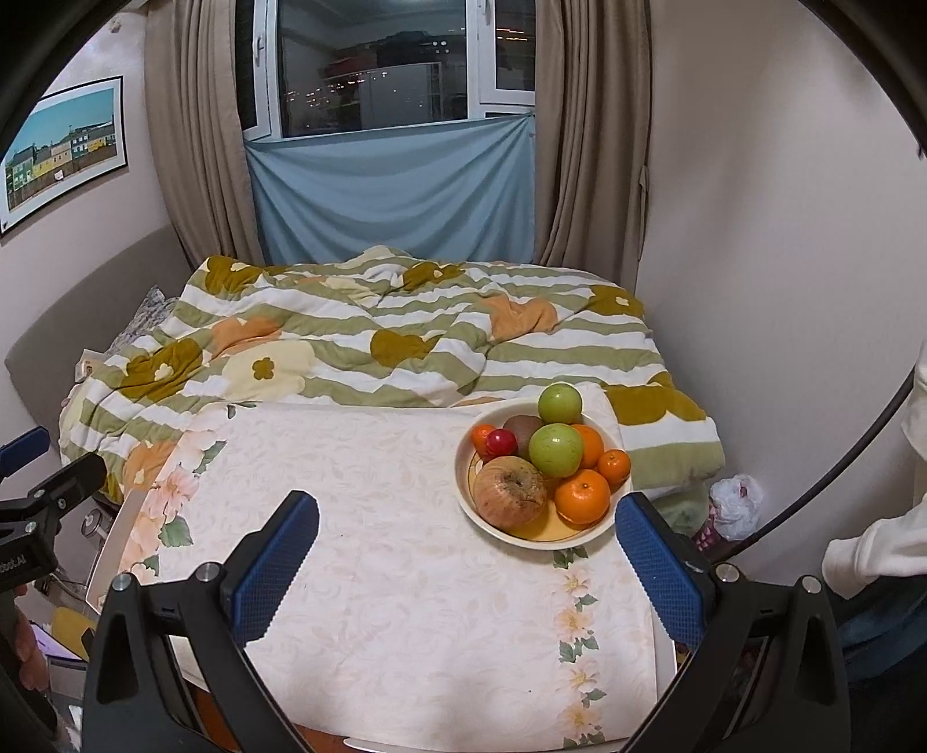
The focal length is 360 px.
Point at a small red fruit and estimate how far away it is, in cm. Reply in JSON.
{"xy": [500, 443], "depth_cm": 37.1}
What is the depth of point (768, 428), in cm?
58.3
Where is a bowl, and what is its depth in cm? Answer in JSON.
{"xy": [463, 481], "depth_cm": 38.0}
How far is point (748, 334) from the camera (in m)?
0.651
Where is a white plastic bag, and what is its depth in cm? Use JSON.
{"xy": [733, 504], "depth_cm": 60.7}
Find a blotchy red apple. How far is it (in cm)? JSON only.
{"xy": [510, 490], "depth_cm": 31.1}
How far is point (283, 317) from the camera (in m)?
0.965
